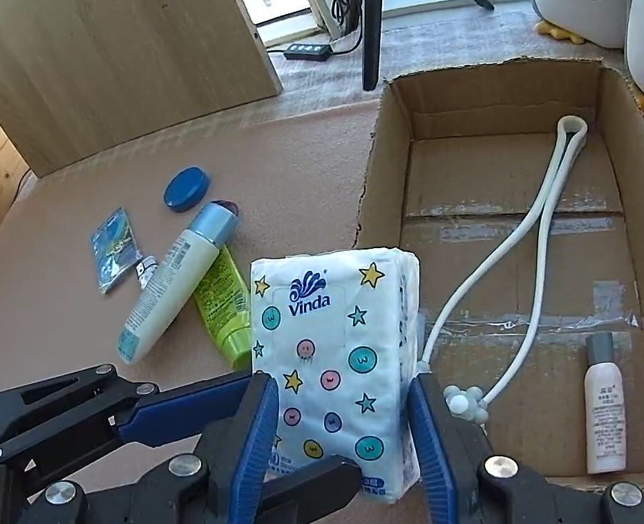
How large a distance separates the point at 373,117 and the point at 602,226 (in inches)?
8.64

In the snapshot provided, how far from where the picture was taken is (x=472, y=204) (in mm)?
273

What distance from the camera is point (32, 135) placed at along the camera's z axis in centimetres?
59.1

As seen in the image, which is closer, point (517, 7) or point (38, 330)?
point (517, 7)

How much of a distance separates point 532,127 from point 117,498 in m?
0.325

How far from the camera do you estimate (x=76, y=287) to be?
1.393 feet

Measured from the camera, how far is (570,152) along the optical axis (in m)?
0.245

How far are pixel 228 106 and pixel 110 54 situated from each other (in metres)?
0.178

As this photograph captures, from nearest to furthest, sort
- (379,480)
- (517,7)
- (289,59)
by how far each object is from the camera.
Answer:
(379,480) → (517,7) → (289,59)

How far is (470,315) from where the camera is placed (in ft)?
0.774

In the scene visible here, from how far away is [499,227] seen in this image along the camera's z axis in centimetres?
25.6

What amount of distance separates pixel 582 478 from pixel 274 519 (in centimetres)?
16.7

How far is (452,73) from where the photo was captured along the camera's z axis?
26.9 cm

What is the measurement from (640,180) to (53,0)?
63.6 centimetres

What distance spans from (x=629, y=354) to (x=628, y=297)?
0.036 m

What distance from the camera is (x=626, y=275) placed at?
8.12 inches

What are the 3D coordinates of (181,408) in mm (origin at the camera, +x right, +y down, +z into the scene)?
(-46, 48, 129)

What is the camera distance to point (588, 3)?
0.276m

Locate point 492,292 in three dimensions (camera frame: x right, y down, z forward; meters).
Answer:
(0.100, 0.018, 0.237)

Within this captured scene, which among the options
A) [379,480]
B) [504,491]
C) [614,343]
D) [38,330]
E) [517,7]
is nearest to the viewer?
[504,491]

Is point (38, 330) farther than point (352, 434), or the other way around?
point (38, 330)

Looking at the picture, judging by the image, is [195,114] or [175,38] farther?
[195,114]

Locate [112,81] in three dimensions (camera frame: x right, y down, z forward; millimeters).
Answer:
(-279, -240, 481)
